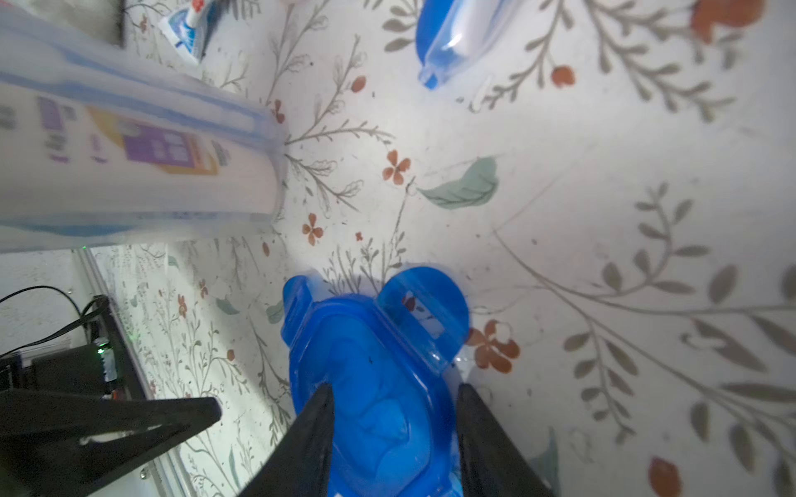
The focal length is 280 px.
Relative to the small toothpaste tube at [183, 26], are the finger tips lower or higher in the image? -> lower
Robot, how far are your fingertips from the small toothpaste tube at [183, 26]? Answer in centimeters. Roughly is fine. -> 23 cm
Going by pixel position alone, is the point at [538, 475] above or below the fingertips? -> below
